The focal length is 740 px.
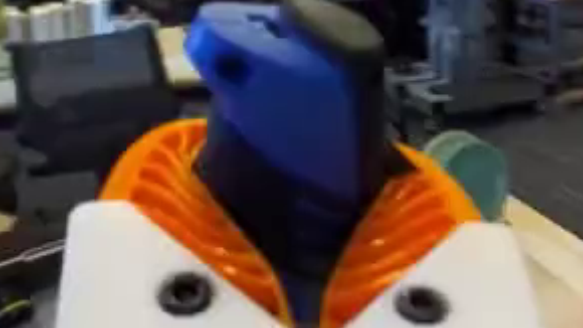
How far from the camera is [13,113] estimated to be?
2.16 meters

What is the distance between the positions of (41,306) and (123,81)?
76.65 inches

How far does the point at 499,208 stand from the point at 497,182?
0.121ft

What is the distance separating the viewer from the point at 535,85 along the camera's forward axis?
14.346ft

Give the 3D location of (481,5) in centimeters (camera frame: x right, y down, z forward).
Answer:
(108.8, -91.2, 414.5)

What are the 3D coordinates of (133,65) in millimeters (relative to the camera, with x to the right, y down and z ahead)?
(-489, -307, 2264)

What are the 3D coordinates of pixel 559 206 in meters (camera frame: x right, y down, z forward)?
(1.171, 0.181, 3.230)

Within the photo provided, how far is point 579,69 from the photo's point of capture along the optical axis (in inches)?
188.22

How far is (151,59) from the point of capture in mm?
2299

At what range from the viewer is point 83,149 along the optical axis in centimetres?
210.2

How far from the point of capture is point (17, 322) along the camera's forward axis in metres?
0.34

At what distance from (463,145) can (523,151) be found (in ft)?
9.82

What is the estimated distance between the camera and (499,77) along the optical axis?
14.413ft

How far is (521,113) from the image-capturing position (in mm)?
4418

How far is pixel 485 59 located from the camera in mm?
4584

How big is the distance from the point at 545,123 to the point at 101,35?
284.1cm

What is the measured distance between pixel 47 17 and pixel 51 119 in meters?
0.52
